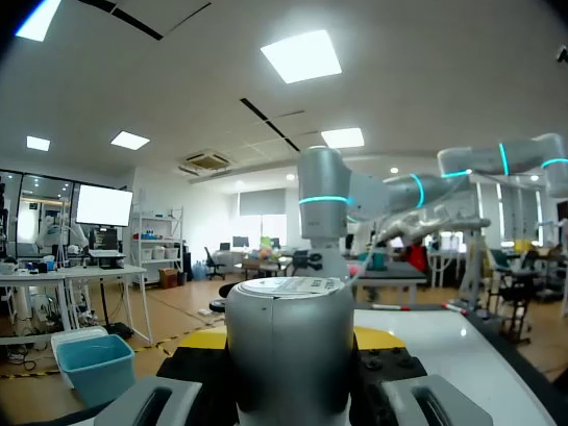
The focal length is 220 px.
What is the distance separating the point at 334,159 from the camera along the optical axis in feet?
1.410

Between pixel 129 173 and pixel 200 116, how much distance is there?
2828mm

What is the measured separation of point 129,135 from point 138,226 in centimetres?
202.8

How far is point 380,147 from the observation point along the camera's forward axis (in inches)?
137.20

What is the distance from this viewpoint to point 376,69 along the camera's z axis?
67.59 inches

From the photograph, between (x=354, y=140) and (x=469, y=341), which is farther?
(x=354, y=140)

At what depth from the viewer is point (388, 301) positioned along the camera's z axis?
275.0 cm

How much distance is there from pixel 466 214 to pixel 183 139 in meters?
3.942

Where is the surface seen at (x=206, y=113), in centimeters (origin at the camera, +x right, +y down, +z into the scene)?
(-102.0, -133.4, 258.2)

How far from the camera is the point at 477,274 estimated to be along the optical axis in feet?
4.950

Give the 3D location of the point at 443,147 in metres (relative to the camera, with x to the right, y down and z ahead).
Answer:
(2.741, -1.231, 3.003)

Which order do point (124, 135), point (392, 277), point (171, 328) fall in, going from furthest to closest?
point (124, 135)
point (171, 328)
point (392, 277)

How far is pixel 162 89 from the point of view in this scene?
193.5cm

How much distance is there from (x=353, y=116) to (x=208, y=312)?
3.304 meters

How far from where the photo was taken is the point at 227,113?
2.642 m

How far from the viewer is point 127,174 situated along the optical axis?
4.139 metres

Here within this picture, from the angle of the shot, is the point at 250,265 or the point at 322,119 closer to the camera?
the point at 250,265

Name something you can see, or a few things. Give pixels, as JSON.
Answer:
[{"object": "probe", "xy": [291, 367]}]
